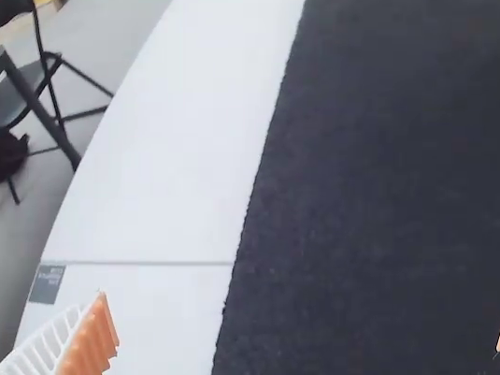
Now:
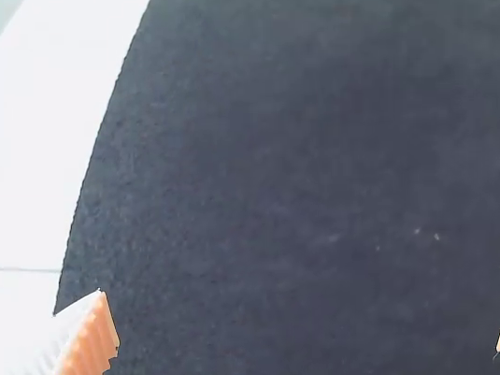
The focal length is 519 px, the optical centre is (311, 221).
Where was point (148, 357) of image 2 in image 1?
[326, 342]
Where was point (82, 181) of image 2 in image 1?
[255, 176]
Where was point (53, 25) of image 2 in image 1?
[204, 33]
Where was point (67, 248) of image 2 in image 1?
[241, 240]
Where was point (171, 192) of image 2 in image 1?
[348, 183]
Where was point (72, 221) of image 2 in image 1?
[245, 214]
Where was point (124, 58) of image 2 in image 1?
[287, 62]
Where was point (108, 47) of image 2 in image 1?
[268, 51]
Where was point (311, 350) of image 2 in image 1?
[488, 329]
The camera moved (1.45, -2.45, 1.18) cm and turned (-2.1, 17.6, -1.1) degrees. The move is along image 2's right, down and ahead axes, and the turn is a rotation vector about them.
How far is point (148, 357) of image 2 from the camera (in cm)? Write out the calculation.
In image 1: (326, 342)
Lens distortion: too large to triangulate
Estimated depth ≈ 34.3 cm
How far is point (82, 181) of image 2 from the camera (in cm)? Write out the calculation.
In image 1: (255, 176)
Lens distortion: too large to triangulate
Estimated depth ≈ 42.8 cm
